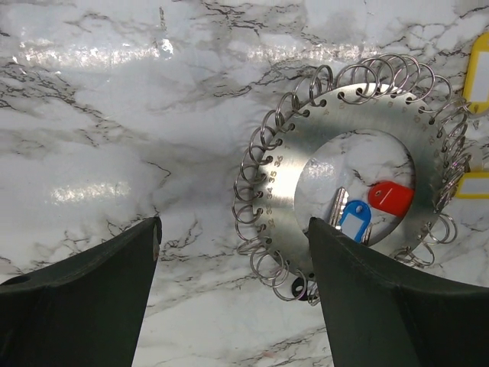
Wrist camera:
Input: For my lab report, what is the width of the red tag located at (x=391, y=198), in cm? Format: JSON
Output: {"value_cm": 2.1}
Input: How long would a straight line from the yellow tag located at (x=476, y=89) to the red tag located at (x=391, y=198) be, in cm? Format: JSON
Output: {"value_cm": 8.6}
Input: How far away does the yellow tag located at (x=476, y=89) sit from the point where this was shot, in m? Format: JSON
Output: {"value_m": 0.190}
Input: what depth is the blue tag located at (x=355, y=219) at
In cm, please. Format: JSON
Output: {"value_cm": 20.6}
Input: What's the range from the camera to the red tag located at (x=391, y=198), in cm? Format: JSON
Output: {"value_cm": 20.6}
